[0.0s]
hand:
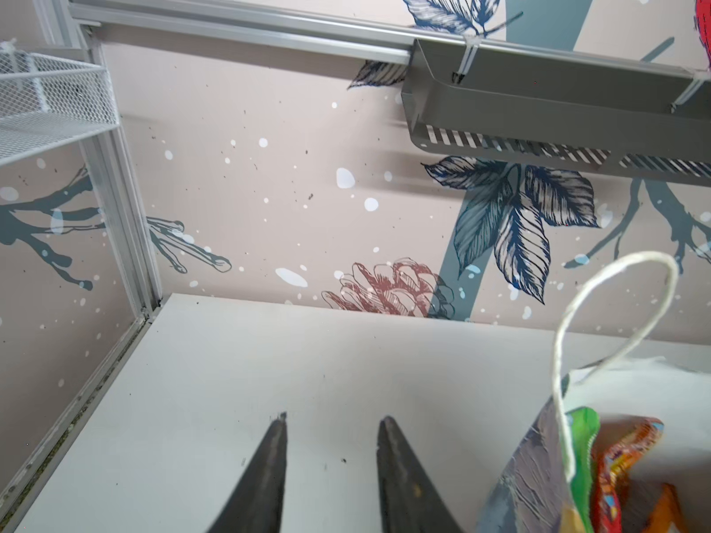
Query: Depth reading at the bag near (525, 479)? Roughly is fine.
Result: ~18 cm
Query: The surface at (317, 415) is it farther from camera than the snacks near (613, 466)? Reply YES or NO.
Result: YES
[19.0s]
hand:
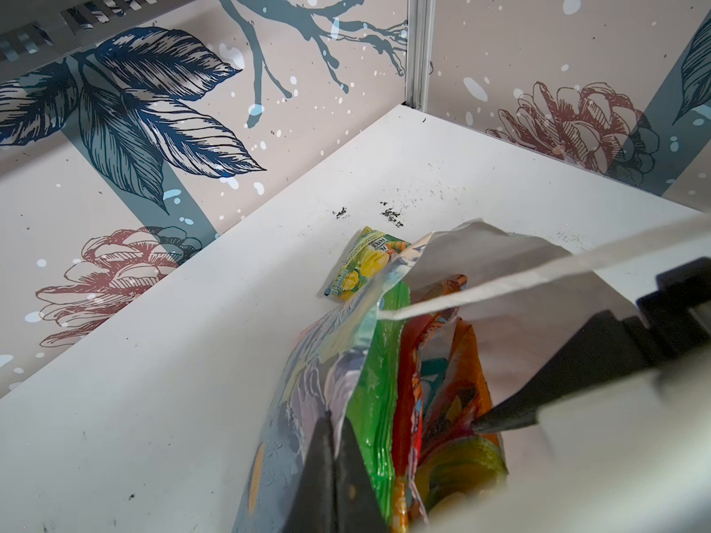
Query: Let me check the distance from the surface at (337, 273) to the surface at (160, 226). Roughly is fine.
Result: ~31 cm
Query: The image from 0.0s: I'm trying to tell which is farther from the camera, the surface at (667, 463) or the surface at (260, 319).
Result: The surface at (260, 319)
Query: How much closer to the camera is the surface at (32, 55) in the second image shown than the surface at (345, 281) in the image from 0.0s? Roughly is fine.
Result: 38 cm
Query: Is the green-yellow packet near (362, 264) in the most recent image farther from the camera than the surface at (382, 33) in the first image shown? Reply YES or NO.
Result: YES
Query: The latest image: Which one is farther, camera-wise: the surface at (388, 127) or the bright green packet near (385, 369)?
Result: The surface at (388, 127)
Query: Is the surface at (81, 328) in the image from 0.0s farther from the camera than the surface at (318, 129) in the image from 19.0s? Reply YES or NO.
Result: NO
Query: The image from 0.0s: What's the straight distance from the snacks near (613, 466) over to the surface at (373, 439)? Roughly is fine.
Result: ~26 cm
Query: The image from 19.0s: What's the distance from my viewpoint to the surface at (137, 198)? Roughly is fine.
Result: ~43 cm
